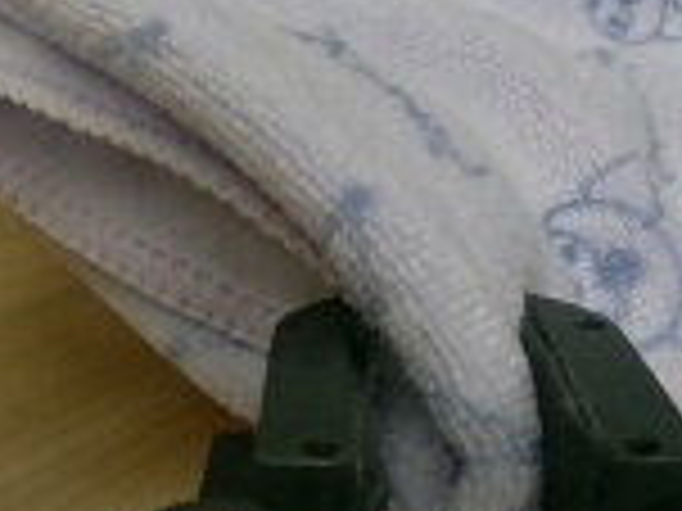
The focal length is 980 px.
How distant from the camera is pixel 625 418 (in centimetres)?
7.9

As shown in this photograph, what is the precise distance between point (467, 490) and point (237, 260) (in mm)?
41

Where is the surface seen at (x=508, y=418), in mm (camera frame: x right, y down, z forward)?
(15, 15, 88)

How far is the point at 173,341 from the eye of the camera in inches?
4.83

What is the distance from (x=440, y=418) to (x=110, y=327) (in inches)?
3.27

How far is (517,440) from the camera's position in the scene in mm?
88

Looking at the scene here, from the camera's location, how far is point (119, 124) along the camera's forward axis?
0.102 metres

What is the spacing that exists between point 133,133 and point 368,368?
34 millimetres

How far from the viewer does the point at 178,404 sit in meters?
0.153

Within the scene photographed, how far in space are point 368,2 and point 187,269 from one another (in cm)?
4.5

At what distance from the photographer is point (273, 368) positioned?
0.088 meters

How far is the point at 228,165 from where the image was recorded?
0.329 ft

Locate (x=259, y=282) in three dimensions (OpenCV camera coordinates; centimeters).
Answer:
(-0.9, 0.3, 11.4)

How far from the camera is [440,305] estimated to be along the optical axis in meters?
0.091

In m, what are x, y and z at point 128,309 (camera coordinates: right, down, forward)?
(-0.027, 0.007, 0.127)

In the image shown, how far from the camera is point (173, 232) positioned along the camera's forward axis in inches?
4.64

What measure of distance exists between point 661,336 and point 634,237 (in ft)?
0.047

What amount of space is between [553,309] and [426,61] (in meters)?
0.046
